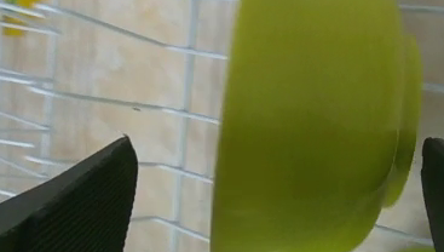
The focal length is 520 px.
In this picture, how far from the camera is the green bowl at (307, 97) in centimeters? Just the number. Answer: 12.3
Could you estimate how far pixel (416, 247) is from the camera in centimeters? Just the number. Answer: 20.1
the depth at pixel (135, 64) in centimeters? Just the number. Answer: 32.1
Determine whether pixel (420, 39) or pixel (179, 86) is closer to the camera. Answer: pixel (420, 39)
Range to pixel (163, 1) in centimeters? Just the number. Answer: 30.2
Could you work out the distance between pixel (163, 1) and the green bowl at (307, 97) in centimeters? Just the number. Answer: 19.7
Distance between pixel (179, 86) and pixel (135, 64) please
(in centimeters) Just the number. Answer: 3.7
